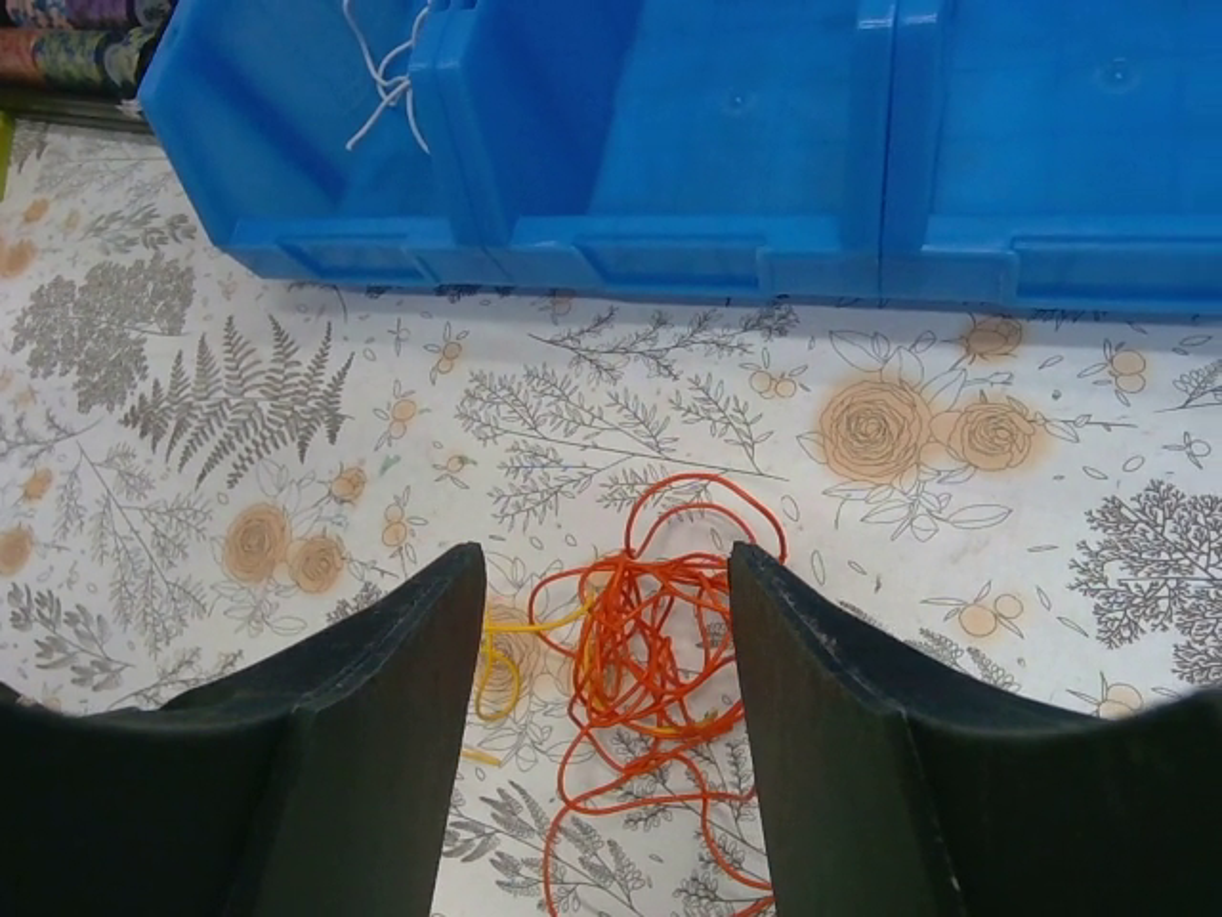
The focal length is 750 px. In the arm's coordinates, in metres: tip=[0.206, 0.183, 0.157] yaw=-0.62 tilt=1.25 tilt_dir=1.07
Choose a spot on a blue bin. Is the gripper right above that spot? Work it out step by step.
Blue bin: at (1054, 163)
Spot straight below the gripper: (739, 646)
Offset right in the image ≈ 0.136 m
Offset up in the image ≈ 0.178 m
Image right, in the arm's axes = (cos(yaw), sin(yaw)) = (cos(-0.62), sin(-0.62)) = (0.814, -0.581)
Image up, in the arm's axes = (-sin(yaw), cos(yaw)) = (0.581, 0.814)
Move = offset right · image right + offset up · image up = 0.136 · (0.814, -0.581) + 0.178 · (0.581, 0.814) = (0.214, 0.066) m
Goal = tip + move = (0.206, 0.183) + (0.214, 0.066) = (0.420, 0.249) m
Length of the move = √(0.214² + 0.066²) = 0.224 m
Lined up (within 0.02 m)? 0.224 ≥ 0.02, so no
